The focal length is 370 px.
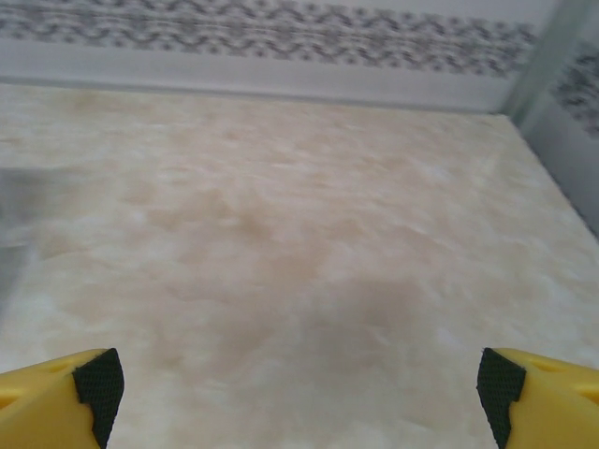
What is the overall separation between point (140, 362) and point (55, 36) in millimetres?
431

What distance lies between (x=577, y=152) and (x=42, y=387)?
53.6 cm

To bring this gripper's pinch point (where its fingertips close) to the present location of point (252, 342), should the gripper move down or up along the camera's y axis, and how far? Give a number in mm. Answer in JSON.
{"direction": "down", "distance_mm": 46}

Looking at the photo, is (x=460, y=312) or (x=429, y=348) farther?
(x=460, y=312)

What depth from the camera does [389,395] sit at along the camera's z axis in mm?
244

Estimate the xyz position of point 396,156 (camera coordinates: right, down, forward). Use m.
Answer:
(0.111, -0.082, 0.421)

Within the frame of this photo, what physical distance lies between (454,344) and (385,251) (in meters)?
0.09

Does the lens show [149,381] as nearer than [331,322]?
Yes

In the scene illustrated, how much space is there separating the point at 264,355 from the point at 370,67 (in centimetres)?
40.0

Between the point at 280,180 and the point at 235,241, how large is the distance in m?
0.09

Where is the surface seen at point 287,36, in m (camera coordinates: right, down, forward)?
(-0.015, -0.240, 0.458)

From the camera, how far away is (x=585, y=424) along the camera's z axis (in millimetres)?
61

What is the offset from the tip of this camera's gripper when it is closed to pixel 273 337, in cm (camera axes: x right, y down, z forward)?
(-1.9, 4.3, 17.1)

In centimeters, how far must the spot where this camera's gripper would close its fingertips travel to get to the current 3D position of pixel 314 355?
17.3

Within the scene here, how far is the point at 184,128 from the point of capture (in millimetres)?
420

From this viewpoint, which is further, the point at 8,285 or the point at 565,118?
the point at 565,118

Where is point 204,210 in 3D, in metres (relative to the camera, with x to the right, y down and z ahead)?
(-0.088, -0.017, 0.340)

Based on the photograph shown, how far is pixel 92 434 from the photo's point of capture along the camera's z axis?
8.1cm

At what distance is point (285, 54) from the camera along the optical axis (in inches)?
18.63

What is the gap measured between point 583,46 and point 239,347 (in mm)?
518

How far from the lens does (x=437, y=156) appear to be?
0.43m

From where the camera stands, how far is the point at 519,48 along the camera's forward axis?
47.7 cm

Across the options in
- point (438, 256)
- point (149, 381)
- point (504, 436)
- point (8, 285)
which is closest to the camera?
point (504, 436)

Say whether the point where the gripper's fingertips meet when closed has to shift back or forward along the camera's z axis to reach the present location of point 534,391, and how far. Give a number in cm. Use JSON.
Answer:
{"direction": "back", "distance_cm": 2.1}

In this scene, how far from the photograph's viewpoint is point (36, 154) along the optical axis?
1.212ft

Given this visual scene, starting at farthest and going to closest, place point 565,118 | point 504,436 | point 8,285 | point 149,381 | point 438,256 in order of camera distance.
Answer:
point 565,118 → point 438,256 → point 8,285 → point 149,381 → point 504,436

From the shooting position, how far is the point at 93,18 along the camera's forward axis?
17.18 inches
